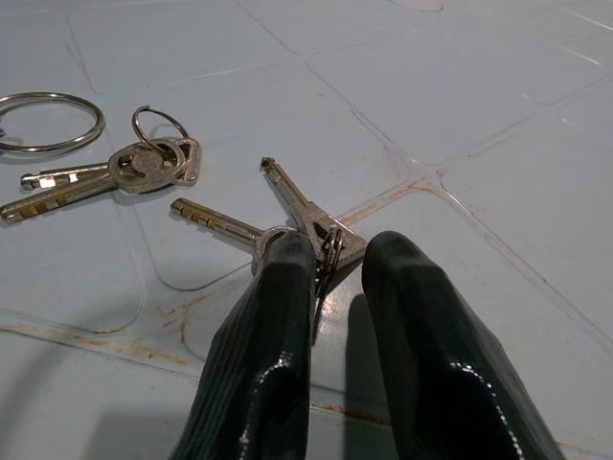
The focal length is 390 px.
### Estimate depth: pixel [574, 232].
Close to 14.5 cm.

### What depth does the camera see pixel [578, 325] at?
About 11.7 cm.

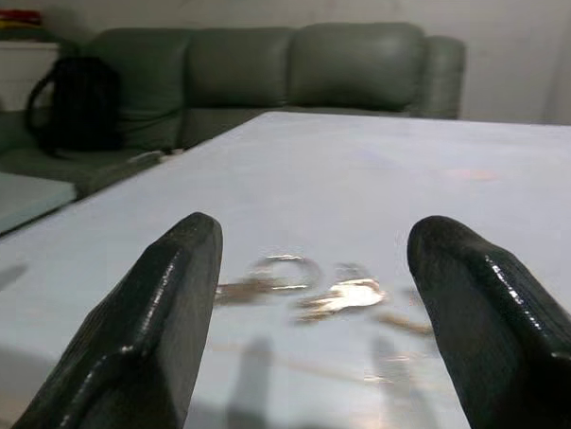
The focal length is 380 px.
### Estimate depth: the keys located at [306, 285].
Close to 25.3 cm.

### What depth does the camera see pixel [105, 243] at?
About 30.4 cm.

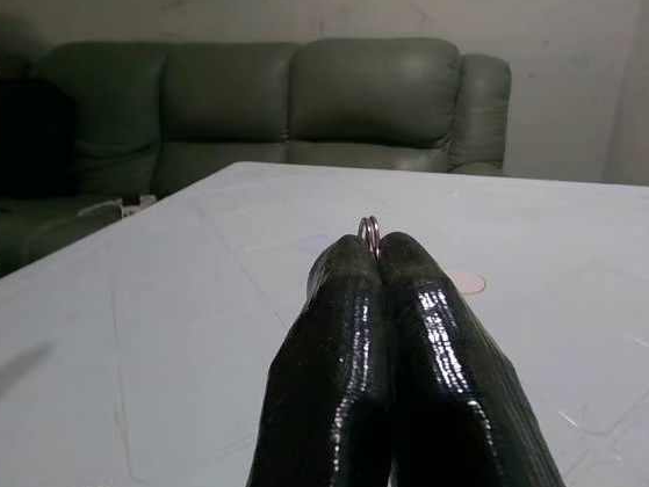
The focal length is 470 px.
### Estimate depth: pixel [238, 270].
Close to 42.5 cm.

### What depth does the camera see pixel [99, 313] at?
About 35.8 cm.

